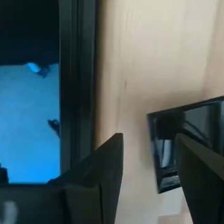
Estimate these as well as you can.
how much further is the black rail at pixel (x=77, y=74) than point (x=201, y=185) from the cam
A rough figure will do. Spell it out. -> Four centimetres.
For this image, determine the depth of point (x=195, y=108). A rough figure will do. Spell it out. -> Thirteen centimetres.
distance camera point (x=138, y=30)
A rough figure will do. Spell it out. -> Twelve centimetres.
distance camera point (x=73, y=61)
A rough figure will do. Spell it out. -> Twelve centimetres.
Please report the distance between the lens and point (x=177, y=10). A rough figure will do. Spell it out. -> Twelve centimetres.
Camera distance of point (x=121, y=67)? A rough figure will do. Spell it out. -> Thirteen centimetres.
